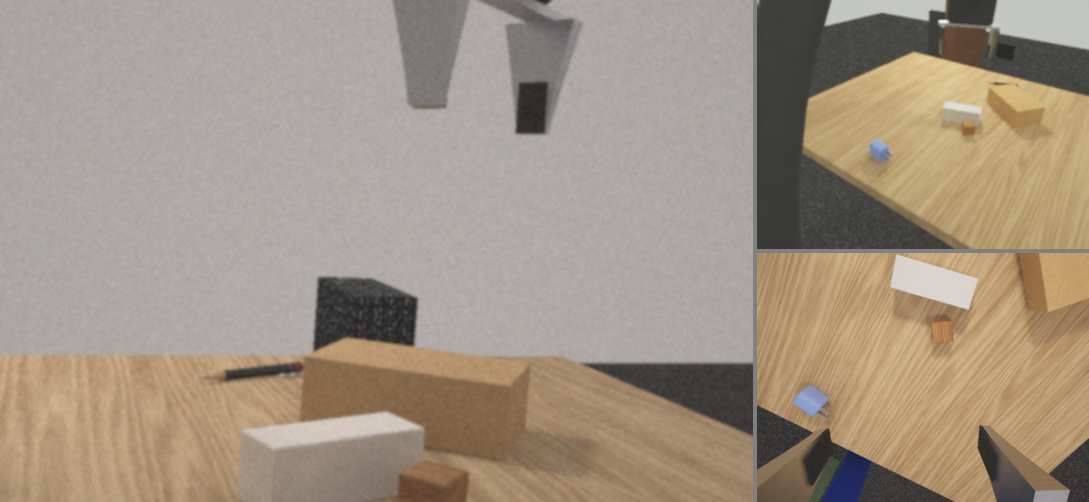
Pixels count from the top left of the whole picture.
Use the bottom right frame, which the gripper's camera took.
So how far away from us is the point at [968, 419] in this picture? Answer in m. That's 0.381 m.
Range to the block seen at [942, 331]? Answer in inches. Estimated at 11.7 in.
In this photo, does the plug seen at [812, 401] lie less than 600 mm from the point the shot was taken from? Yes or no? yes
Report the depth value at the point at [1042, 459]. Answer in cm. It's 40.9 cm away.
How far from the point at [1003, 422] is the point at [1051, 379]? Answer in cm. About 10.8 cm.
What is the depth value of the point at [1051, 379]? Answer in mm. I'd estimate 349 mm.
